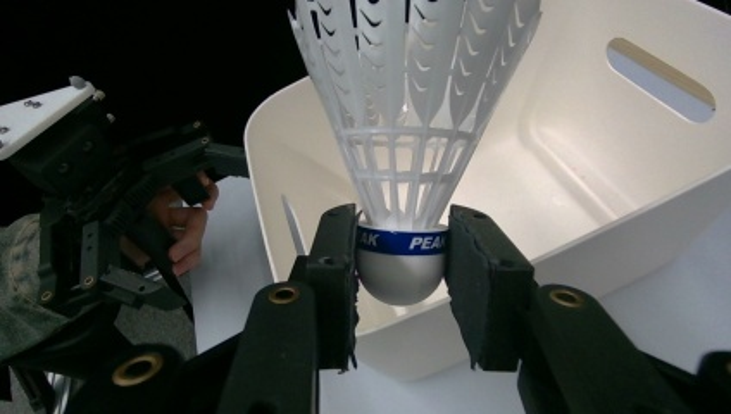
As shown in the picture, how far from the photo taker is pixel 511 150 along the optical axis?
0.350m

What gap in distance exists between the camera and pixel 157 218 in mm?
295

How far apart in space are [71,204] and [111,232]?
29mm

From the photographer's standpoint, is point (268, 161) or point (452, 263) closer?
point (452, 263)

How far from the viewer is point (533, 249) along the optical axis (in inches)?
11.55

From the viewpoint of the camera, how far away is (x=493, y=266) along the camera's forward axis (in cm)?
7.0

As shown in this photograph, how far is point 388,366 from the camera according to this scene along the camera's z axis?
0.683ft

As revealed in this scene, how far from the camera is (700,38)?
202 mm

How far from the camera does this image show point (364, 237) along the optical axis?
8.6cm

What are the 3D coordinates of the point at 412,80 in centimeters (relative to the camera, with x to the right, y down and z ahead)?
(0.9, -2.3, 6.7)

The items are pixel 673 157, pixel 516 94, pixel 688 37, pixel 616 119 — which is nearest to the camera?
pixel 688 37

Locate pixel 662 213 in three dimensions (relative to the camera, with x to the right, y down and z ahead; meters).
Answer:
(0.125, 0.003, 0.156)

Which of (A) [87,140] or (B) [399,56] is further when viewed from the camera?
(A) [87,140]

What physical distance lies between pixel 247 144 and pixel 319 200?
0.089m

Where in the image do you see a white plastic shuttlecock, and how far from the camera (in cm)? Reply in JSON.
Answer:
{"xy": [411, 147], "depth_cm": 7.3}

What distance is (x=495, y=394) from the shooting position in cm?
25.1

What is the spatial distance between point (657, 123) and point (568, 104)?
0.077m

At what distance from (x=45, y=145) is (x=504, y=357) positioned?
10.12 inches
